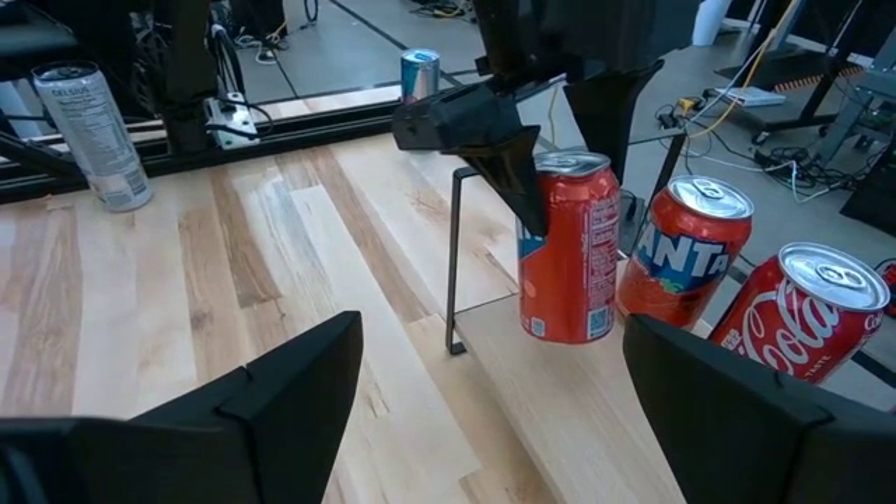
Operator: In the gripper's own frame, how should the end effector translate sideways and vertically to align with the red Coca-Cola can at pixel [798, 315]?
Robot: right 186 millimetres, down 68 millimetres
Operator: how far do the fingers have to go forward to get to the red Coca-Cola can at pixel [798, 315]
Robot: 134 millimetres
